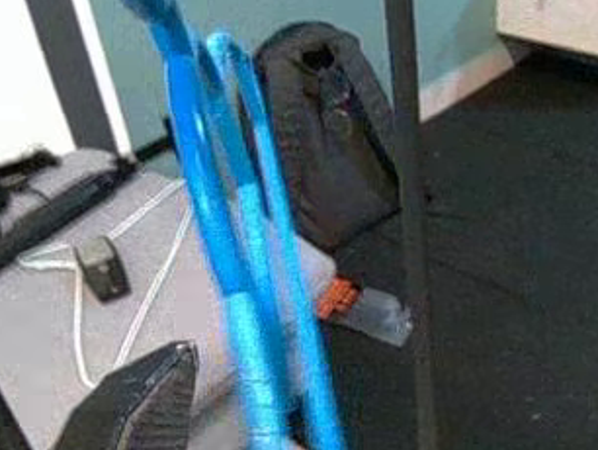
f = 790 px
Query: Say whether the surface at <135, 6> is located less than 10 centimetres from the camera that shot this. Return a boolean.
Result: false
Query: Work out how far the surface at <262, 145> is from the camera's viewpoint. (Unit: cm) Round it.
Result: 16
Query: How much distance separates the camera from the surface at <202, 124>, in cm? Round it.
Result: 13
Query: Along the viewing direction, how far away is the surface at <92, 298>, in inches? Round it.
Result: 37
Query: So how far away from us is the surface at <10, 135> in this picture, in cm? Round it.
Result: 119
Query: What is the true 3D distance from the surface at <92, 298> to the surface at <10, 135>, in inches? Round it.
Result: 15
